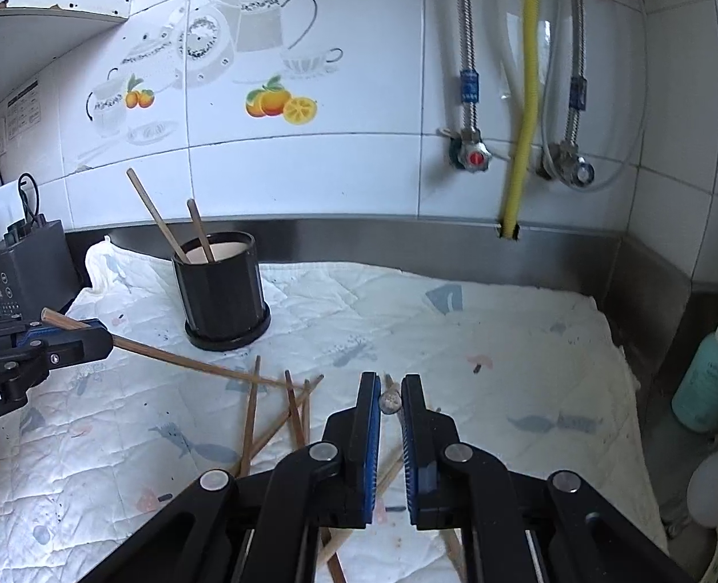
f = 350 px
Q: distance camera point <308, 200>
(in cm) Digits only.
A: 46.3
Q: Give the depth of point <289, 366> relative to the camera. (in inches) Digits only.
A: 14.4
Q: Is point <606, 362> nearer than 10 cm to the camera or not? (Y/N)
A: N.
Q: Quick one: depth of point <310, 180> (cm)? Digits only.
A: 45.1
